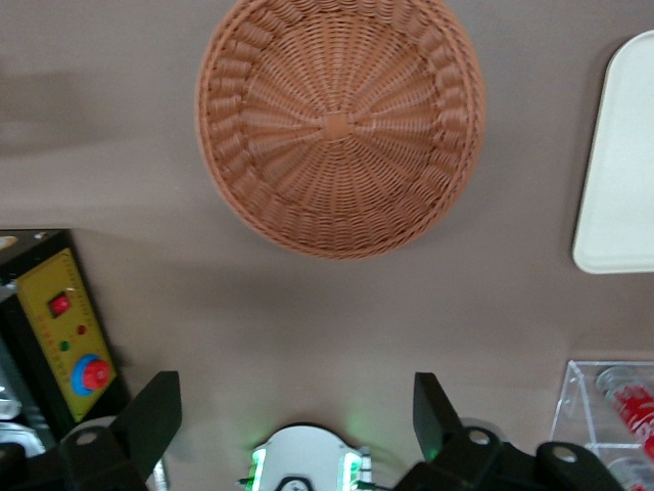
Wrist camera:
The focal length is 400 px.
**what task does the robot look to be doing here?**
Can't tell from this one frame, no clear task is under way.

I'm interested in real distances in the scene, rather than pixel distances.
**Can you measure point (241, 367) to point (80, 227)?**
~30.9 centimetres

**Tell me if the red button at (96, 374) is farther away than the whole basket at (337, 123). Answer yes or no.**
yes

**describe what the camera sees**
A grey-brown surface with a round woven basket, part of a white tray-like item, a black and yellow control box, a clear container with red-labelled bottles, and black gripper fingers by a white device with green lights.

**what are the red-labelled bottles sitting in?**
They're in a clear, see-through container.

